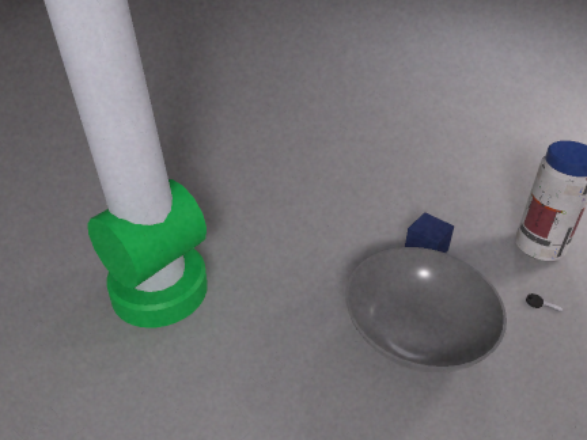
please estimate depth for the bowl at (425, 310)
Measure in cm. Round it. Format: JSON -> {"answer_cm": 59}
From the camera, how far is the cube at (430, 234) (cm)? Round it. Format: JSON -> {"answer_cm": 63}
What's the depth to the spot at (455, 367) (cm)? Round it. Format: JSON -> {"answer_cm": 49}
Of the spot at (177, 87) and the spot at (178, 203), which sits deeper in the scene? Format: JSON -> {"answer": "spot at (177, 87)"}
Let me check the distance from the cube at (430, 234) to the bowl at (425, 310). Measure in cm. Round it. Format: JSON -> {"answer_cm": 9}
depth of the jar at (557, 200)
Measure in cm. Round it. Format: JSON -> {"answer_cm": 59}
How far off is the spot at (140, 272) from whoever took this picture (cm)? Round it. Format: JSON -> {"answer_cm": 51}
What's the range from the camera to the spot at (413, 238) (cm)? Round it. Format: JSON -> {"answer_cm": 64}
